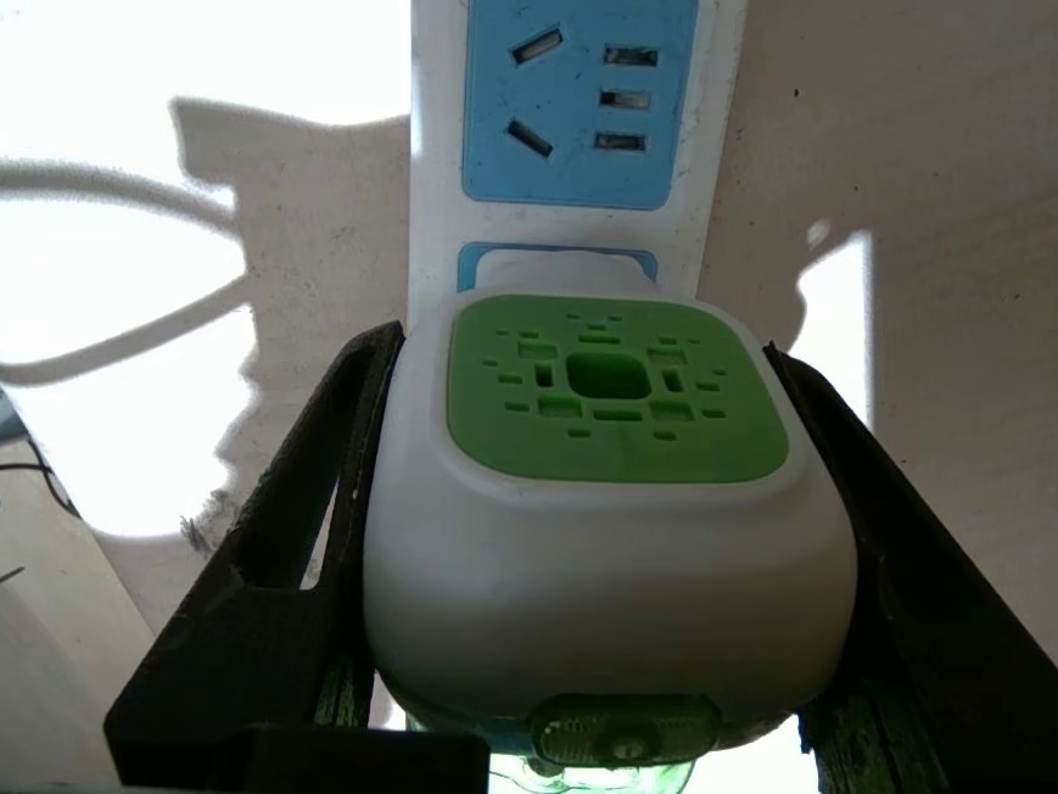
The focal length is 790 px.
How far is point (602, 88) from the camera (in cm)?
13.7
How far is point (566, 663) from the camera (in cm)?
7.3
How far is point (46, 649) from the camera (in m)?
1.272
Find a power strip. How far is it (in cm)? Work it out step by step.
Location: (576, 112)
Opposite edges: (411, 136), (721, 139)
Size in the image = sqrt((721 - 411)**2 + (139 - 136)**2) = 310 px
Physical size ~ 5.7 cm
Depth = focal length * physical size / size in the image = 790 * 5.7 / 310 = 14.5 cm
